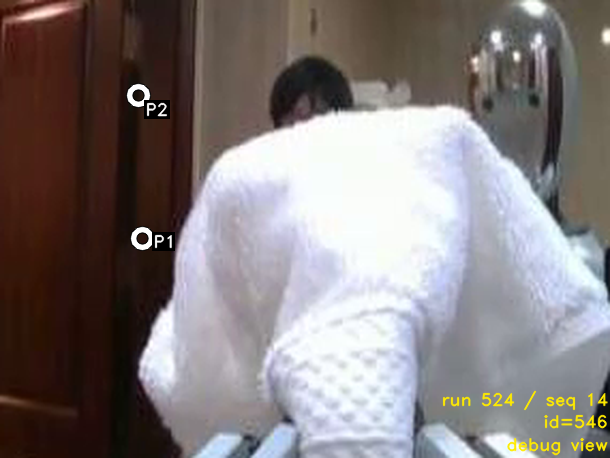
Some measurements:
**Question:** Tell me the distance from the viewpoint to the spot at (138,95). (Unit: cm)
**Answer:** 194 cm

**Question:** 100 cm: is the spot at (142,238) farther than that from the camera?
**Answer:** yes

